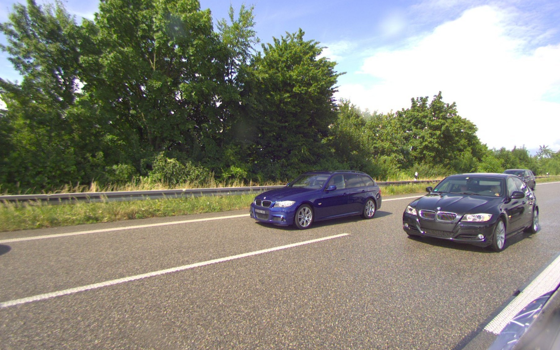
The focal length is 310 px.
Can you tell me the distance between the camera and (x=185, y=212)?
10.0 m

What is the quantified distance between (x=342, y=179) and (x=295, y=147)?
9298 mm

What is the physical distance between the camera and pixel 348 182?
29.1ft

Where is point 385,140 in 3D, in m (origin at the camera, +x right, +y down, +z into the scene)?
(9.80, -3.09, 28.83)

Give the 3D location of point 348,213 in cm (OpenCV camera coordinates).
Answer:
(193, 104, 868)

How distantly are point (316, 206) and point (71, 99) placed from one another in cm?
1104

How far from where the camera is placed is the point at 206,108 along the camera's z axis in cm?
1556

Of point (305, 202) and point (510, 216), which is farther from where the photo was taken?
point (305, 202)

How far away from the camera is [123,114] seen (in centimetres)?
1699

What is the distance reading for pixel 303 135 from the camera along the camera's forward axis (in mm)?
20368

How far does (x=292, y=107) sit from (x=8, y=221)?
1237 centimetres

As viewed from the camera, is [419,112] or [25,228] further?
[419,112]

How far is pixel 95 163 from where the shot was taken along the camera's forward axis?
1215 centimetres

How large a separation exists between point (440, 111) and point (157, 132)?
27.4 m

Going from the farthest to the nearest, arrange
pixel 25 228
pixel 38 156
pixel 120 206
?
pixel 38 156, pixel 120 206, pixel 25 228

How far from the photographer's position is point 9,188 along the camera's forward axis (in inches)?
381

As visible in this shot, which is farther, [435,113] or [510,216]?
[435,113]

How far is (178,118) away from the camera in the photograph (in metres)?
14.0

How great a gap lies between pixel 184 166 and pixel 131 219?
17.3 feet

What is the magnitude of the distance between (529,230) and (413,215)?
3.39m

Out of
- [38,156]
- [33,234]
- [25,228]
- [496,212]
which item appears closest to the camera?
[496,212]

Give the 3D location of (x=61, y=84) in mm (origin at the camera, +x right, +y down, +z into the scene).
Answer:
(-8308, -3319, 11449)

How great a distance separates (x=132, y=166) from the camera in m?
13.5
